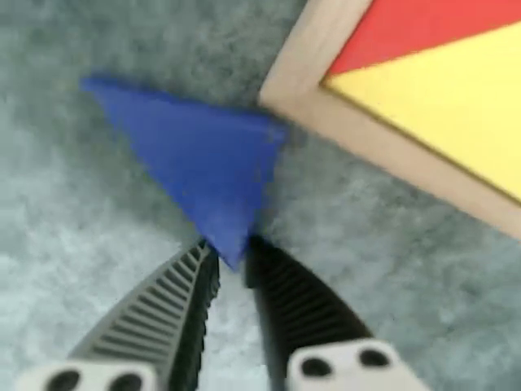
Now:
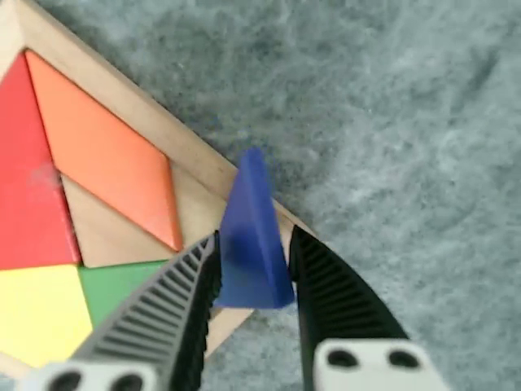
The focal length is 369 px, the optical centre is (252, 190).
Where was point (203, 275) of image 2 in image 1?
on the gripper
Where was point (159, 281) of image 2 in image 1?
on the gripper
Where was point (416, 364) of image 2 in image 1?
on the gripper
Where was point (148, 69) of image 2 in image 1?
out of view
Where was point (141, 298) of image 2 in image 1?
on the gripper
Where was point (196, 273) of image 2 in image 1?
on the gripper
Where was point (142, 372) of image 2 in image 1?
on the gripper
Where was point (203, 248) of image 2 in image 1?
on the gripper
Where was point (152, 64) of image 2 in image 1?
out of view
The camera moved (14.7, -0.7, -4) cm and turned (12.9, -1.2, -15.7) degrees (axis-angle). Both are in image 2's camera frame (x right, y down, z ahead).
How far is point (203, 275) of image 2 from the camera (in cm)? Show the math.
Same point in image 1: it moves with the camera, so can't triangulate
Depth by eye: about 10.5 cm
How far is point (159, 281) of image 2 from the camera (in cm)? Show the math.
Same point in image 1: it moves with the camera, so can't triangulate
Depth by eye: about 10.0 cm
